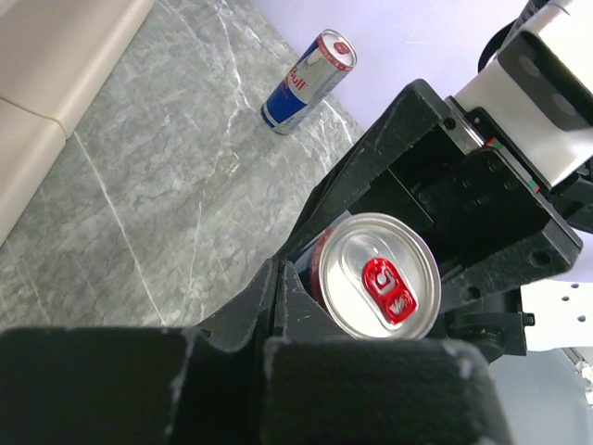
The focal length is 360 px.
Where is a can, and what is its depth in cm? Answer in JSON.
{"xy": [330, 57], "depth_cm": 38.9}
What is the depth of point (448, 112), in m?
0.153
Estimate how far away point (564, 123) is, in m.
0.140
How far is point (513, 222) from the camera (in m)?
0.163
